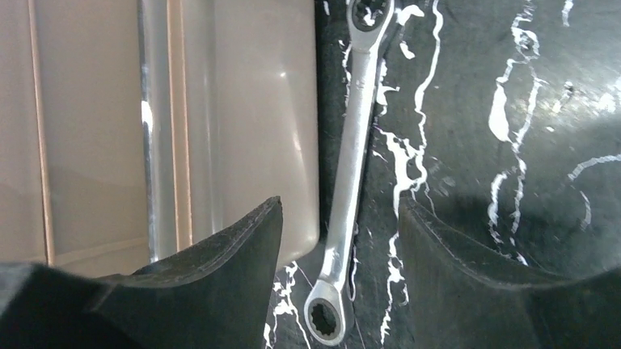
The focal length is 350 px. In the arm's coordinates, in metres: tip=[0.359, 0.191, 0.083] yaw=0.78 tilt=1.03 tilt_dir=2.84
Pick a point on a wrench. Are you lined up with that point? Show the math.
Wrench: pixel (349, 163)
Spot straight below the gripper: (411, 189)
Gap right in the image ≈ -0.039 m
Gap up in the image ≈ 0.015 m
Image right, in the arm's axes = (cos(yaw), sin(yaw)) = (cos(0.78), sin(0.78)) = (0.711, 0.703)
Image up, in the arm's axes = (-sin(yaw), cos(yaw)) = (-0.703, 0.711)
Move = gap right · image right + gap up · image up = -0.039 · (0.711, 0.703) + 0.015 · (-0.703, 0.711) = (-0.038, -0.017) m
New position = tip + move = (0.359, 0.191) + (-0.038, -0.017) = (0.321, 0.174) m
Distance to move = √((-0.038)² + (-0.017)²) = 0.042 m
Lined up (within 0.02 m)? 0.042 ≥ 0.02, so no
